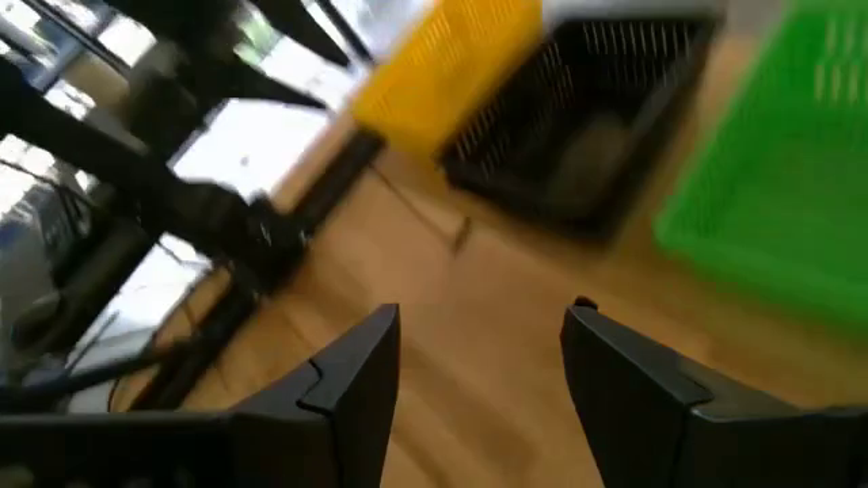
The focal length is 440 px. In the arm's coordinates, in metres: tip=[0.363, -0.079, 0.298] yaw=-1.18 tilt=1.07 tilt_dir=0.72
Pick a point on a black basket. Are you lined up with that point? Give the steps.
Black basket: pixel (552, 151)
Going straight down, the gripper lands at: (664, 480)
Offset right in the picture ≈ -0.005 m
Offset up in the picture ≈ 0.222 m
Picture right, in the arm's axes = (cos(yaw), sin(yaw)) = (cos(-1.18), sin(-1.18)) = (0.381, -0.925)
Picture up, in the arm's axes = (-sin(yaw), cos(yaw)) = (0.925, 0.381)
Move = offset right × picture right + offset up × picture up = -0.005 × (0.381, -0.925) + 0.222 × (0.925, 0.381) = (0.203, 0.089) m
Target = tip + move = (0.363, -0.079) + (0.203, 0.089) = (0.566, 0.010) m
Length of the move = √(0.203² + 0.089²) = 0.222 m
Lined up (within 0.02 m)? 0.222 ≥ 0.02, so no
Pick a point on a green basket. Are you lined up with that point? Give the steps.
Green basket: pixel (764, 218)
Going straight down, the gripper lands at: (664, 480)
Offset right in the picture ≈ 0.111 m
Offset up in the picture ≈ 0.131 m
Picture right, in the arm's axes = (cos(yaw), sin(yaw)) = (cos(-1.18), sin(-1.18)) = (0.381, -0.925)
Picture up, in the arm's axes = (-sin(yaw), cos(yaw)) = (0.925, 0.381)
Move = offset right × picture right + offset up × picture up = 0.111 × (0.381, -0.925) + 0.131 × (0.925, 0.381) = (0.163, -0.053) m
Target = tip + move = (0.363, -0.079) + (0.163, -0.053) = (0.526, -0.132) m
Length of the move = √(0.163² + (-0.053)²) = 0.171 m
Lined up (within 0.02 m)? 0.171 ≥ 0.02, so no
